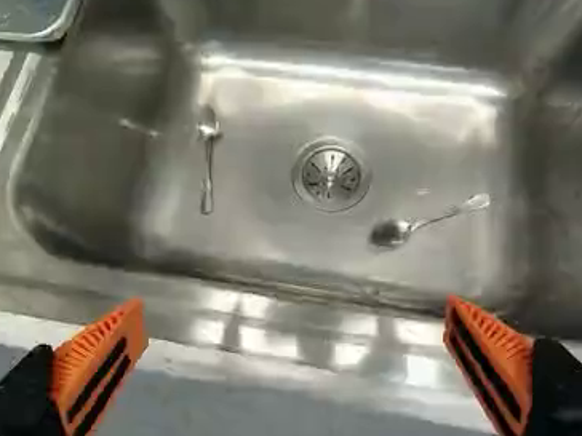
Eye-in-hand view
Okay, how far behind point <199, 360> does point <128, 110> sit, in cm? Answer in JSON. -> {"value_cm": 19.6}
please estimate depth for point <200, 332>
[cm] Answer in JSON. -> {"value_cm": 28.6}
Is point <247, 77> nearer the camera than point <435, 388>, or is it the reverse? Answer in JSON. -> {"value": "point <435, 388>"}
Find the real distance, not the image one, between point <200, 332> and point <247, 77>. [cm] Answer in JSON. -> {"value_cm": 42.8}
